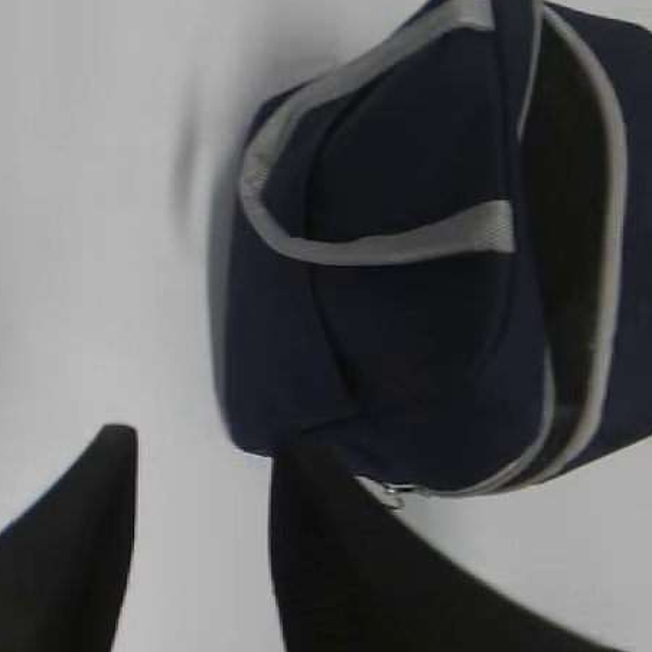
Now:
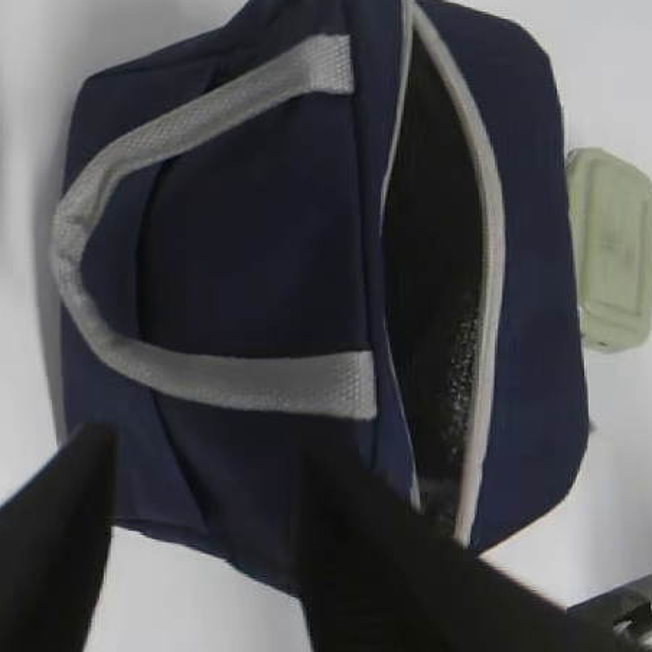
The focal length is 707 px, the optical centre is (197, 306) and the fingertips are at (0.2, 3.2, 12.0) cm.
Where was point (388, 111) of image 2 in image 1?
[525, 45]
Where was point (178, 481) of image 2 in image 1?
[330, 371]
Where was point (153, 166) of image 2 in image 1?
[328, 108]
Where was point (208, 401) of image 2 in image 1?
[364, 263]
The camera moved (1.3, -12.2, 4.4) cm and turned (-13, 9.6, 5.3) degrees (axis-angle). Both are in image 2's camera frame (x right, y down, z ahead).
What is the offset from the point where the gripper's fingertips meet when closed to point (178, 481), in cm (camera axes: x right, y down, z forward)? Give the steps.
In image 1: (330, 371)
Lens distortion: small
With the camera's turn undone = (330, 371) rotated by (13, -9.6, -5.3) degrees = (208, 203)
Disparity in y = 203 - 481 = -278 px
Pixels from centre = 203 - 306 = -103 px
Depth = (focal length × move down - pixels from centre × move ahead) / disparity = (707 × (-12.2) - (-103) × 4.4) / (-278) = (-8625.4 - (-453.2)) / (-278) = -8172.2 / (-278) = 29.4 cm
Right of the camera = (x - centre x) × depth / focal length = (178 - 197) × 29.4 / 707 = -0.8 cm
Down from the camera = (y - centre y) × depth / focal length = (481 - 306) × 29.4 / 707 = 7.3 cm
Offset = (right, down, depth) - fingertips = (-0.8, 7.3, 29.4) - (0.2, 3.2, 12.0) = (-1.0, 4.1, 17.4) cm
Between the fingers? no
